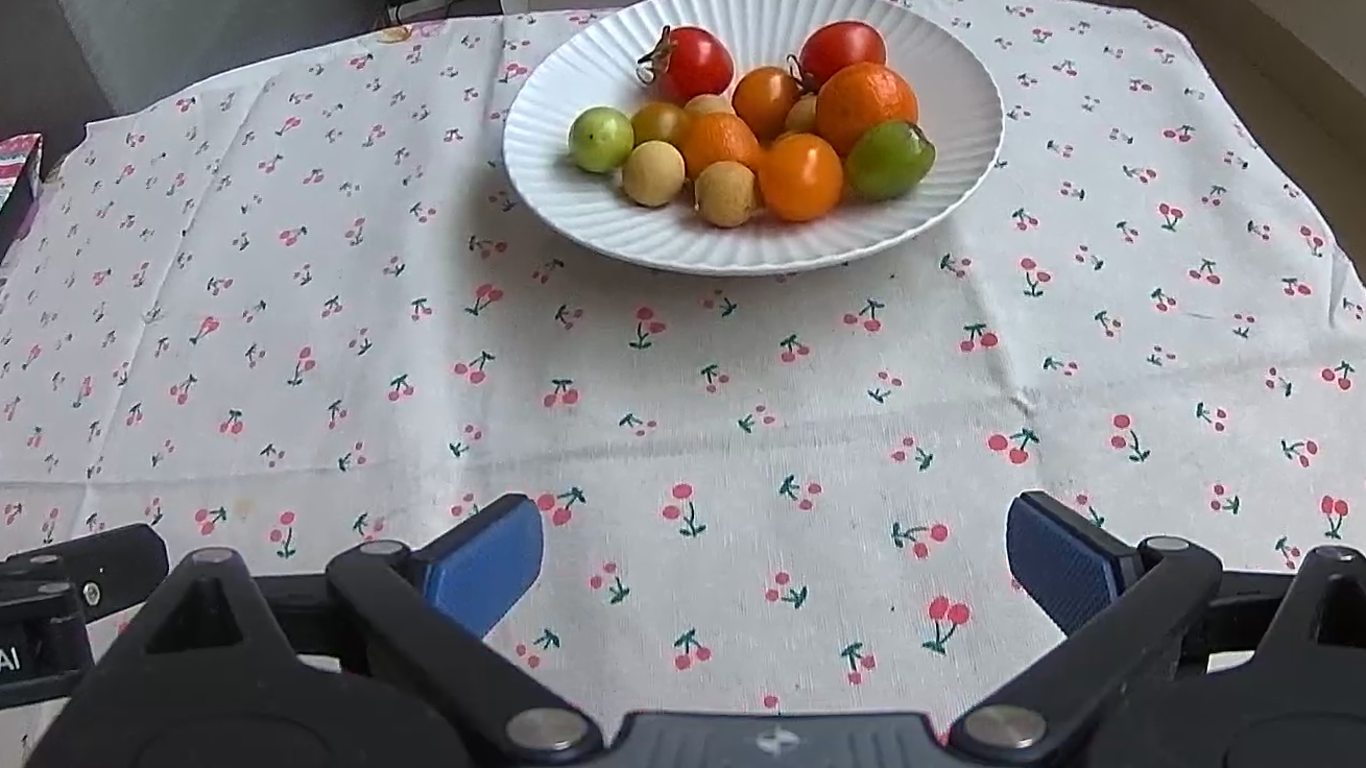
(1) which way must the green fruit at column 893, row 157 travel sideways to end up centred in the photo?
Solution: left
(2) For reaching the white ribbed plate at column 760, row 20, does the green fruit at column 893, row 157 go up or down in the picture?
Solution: up
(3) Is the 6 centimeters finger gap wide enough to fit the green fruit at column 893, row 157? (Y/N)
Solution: Y
